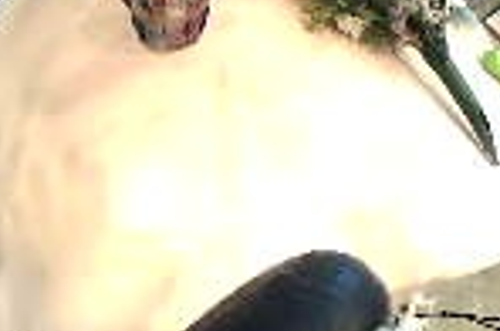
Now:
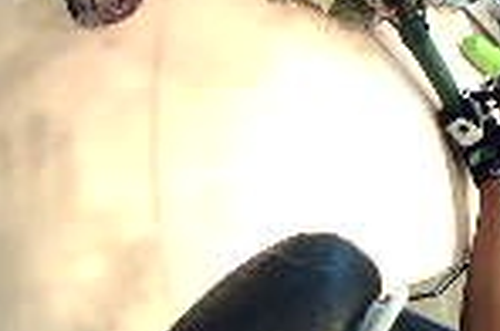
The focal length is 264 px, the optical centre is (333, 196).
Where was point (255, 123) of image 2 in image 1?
[303, 137]
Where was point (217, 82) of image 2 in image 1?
[270, 103]
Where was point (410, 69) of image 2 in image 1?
[435, 88]
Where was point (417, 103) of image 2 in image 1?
[444, 120]
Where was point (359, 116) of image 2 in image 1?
[391, 130]
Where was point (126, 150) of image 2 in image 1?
[196, 158]
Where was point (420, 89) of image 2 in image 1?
[446, 106]
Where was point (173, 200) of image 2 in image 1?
[237, 200]
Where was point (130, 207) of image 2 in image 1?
[199, 205]
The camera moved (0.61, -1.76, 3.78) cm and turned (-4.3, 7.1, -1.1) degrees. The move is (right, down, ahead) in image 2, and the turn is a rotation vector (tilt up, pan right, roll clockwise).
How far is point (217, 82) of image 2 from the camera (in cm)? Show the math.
In image 1: (270, 103)
Lens distortion: too large to triangulate
Estimated depth ≈ 20.0 cm
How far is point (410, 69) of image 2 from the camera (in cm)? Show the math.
In image 1: (435, 88)
Lens distortion: too large to triangulate
Estimated depth ≈ 35.9 cm
